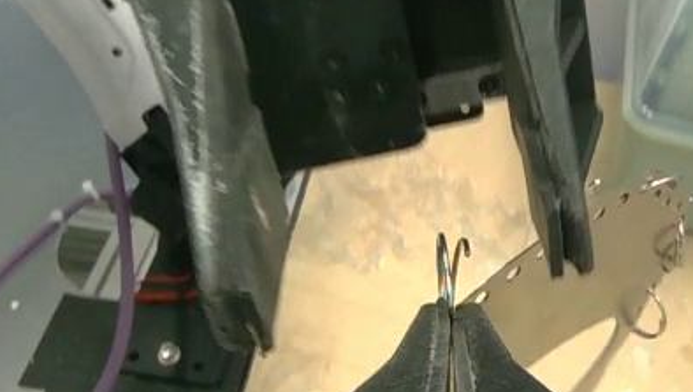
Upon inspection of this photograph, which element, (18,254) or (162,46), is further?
(18,254)

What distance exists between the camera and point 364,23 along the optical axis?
0.18m

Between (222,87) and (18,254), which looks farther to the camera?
(18,254)

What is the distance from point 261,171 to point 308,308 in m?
0.39

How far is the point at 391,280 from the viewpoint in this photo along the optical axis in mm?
553

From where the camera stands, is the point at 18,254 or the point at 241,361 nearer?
the point at 241,361

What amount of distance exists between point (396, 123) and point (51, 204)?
452 mm

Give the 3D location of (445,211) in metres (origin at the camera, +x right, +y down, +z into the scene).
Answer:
(0.079, 0.012, 0.593)

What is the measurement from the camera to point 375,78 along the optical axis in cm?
18.7

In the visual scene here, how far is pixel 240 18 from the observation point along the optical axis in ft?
0.60

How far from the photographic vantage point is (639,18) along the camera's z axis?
0.56 metres

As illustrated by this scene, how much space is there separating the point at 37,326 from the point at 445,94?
0.41 meters

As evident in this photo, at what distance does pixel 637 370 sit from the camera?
502 millimetres

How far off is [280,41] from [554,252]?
0.09m

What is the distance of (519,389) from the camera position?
0.09 metres

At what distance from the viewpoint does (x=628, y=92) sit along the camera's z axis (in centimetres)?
52.0

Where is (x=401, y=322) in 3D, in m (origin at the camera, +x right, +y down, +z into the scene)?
(0.040, 0.087, 0.530)

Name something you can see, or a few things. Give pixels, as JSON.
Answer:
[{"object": "keyring", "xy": [609, 238]}, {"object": "small split ring", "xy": [449, 264]}]
